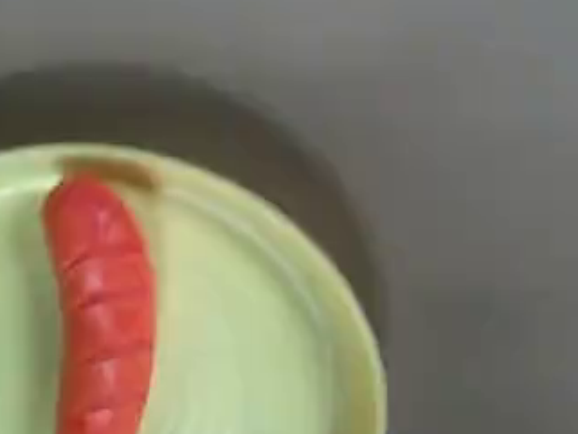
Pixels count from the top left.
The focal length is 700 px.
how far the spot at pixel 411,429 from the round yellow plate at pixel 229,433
6.6 cm
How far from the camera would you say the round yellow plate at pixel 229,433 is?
23.9 cm
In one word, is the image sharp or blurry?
Blurry
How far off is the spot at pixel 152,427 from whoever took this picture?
23.7 cm
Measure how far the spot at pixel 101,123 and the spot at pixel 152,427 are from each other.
10.5 cm
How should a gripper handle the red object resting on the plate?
It should grasp the object gently across its narrow sides and lift it straight up.
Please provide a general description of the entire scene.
A curved red object resembling a scored sausage lies on a round, pale yellow-green plate. The plate rests on a plain grey surface and is only partly in view. A dark shadow extends along the outside of its rim.
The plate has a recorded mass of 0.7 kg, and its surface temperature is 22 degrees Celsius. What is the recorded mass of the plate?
The recorded mass of the plate is 0.7 kg.
